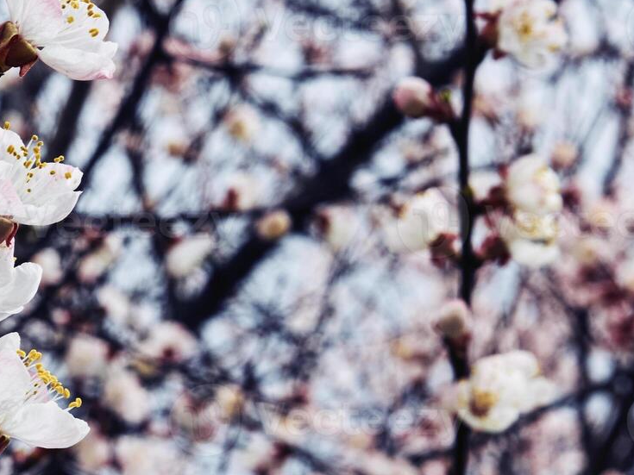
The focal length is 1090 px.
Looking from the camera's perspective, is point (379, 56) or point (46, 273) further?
point (379, 56)

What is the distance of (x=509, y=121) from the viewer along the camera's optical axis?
629cm

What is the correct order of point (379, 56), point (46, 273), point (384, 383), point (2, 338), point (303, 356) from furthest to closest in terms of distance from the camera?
point (384, 383) > point (379, 56) > point (303, 356) > point (46, 273) > point (2, 338)

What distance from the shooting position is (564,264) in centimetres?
602

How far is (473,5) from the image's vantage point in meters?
2.34

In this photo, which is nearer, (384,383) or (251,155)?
(251,155)

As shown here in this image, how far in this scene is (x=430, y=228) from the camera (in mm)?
2396

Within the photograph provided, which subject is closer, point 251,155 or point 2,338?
point 2,338

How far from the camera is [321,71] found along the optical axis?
13.8 feet

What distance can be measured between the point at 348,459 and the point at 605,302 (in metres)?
1.40

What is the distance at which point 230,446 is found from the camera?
361cm

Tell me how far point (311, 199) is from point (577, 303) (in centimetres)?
225

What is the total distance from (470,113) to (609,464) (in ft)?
13.0

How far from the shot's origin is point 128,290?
5128 mm

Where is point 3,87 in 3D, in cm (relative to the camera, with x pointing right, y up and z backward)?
(-123, 59, -421)

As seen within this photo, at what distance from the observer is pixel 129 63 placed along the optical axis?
16.7ft

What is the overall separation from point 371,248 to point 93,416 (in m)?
2.72

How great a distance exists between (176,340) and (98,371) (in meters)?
0.32

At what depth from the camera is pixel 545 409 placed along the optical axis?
20.3 feet

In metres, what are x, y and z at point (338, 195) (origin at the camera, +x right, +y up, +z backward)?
(0.09, 0.18, -4.60)

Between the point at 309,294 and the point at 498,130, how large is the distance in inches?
53.4

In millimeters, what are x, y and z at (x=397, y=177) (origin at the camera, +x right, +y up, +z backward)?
(279, 211, -3826)

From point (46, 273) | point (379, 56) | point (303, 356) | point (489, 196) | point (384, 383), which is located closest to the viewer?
point (489, 196)
